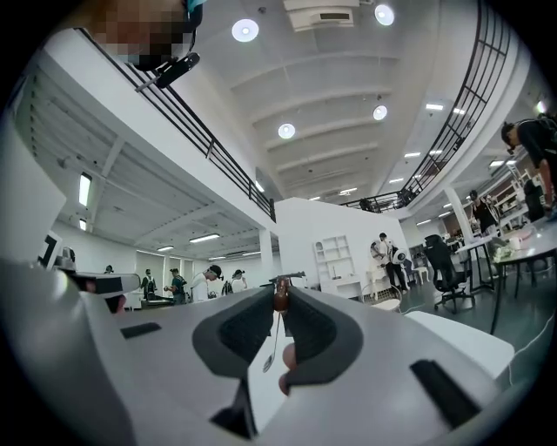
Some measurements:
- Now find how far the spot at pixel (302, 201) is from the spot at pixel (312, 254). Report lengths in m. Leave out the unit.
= 1.96
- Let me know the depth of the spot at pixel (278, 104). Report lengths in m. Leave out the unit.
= 3.86
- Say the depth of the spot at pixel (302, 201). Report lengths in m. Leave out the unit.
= 4.77
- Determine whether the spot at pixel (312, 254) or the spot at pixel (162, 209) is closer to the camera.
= spot at pixel (162, 209)
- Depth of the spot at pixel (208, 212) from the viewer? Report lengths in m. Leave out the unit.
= 2.63
